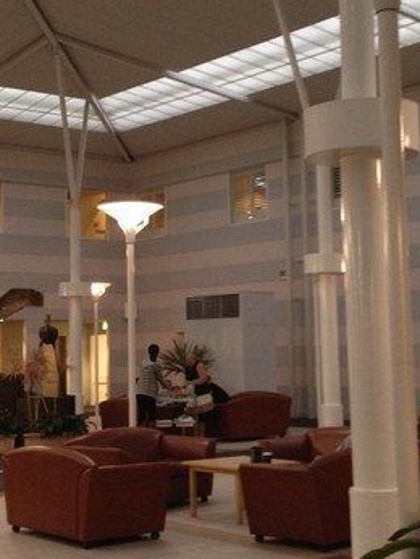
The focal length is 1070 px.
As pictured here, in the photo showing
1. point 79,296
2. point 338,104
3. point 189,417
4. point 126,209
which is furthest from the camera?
point 79,296

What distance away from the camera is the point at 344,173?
7279 millimetres

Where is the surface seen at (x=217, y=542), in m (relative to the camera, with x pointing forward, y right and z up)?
(9.58, 0.06, -2.32)

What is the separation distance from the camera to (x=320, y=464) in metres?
8.75

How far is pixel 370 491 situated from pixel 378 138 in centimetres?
229

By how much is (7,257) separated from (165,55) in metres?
8.58

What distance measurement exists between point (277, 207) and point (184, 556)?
59.0ft

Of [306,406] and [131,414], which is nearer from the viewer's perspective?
[131,414]

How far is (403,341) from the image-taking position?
4018 millimetres

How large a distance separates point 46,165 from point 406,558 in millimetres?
26367

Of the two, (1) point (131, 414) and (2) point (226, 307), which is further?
(2) point (226, 307)

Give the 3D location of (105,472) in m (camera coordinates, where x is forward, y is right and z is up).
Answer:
(9.12, -0.89, -1.64)

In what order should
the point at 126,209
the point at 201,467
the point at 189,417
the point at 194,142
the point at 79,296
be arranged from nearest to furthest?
the point at 201,467 < the point at 126,209 < the point at 189,417 < the point at 79,296 < the point at 194,142

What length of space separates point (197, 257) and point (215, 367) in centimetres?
559

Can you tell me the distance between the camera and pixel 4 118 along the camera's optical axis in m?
26.7

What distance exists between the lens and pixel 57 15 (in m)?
21.1

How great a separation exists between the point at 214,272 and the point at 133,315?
46.6 feet

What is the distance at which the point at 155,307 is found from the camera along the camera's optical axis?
29.6 metres

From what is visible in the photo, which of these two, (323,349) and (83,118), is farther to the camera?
(83,118)

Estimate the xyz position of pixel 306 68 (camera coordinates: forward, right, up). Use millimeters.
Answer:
(22403, 2015, 4426)

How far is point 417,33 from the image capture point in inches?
805

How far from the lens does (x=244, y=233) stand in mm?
27165

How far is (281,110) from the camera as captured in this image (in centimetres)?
2551
